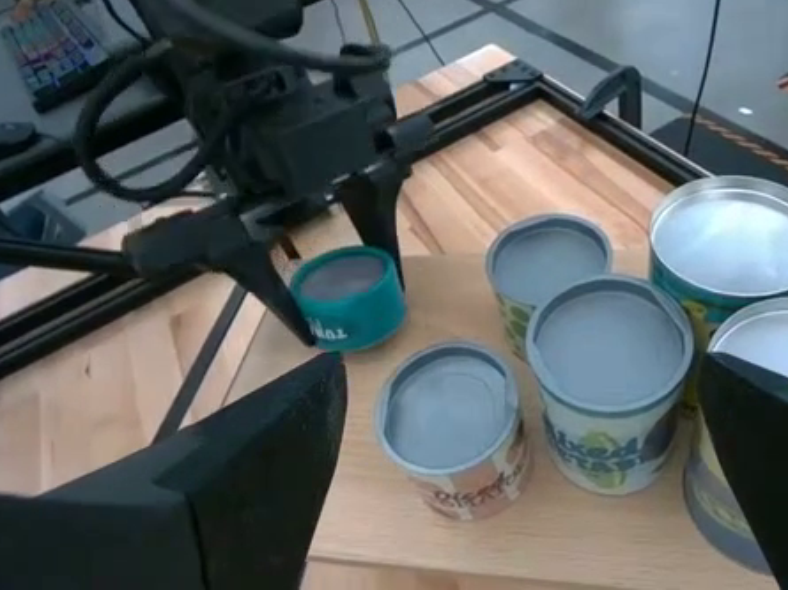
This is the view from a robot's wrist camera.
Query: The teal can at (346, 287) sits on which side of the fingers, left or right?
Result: Left.
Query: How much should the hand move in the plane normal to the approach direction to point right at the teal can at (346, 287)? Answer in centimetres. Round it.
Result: Left 9 cm and down 7 cm.
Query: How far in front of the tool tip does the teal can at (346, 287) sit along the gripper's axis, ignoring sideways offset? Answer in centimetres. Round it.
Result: 23 cm.
